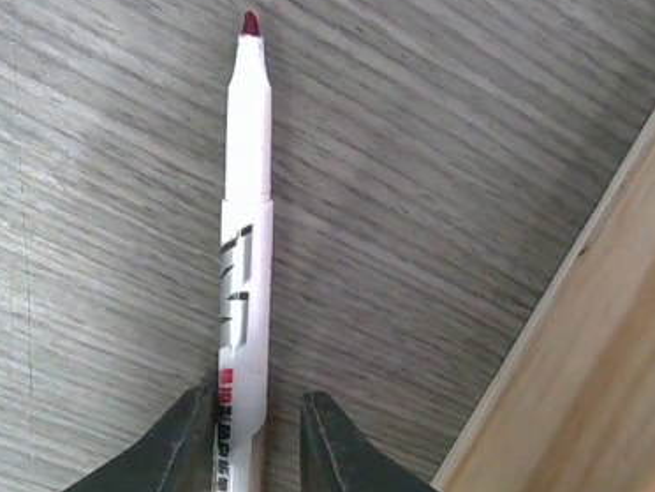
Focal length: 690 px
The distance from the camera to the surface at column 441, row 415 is 159 millimetres.
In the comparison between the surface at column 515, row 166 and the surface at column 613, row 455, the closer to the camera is the surface at column 613, row 455.
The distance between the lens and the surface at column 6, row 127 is 124 millimetres.
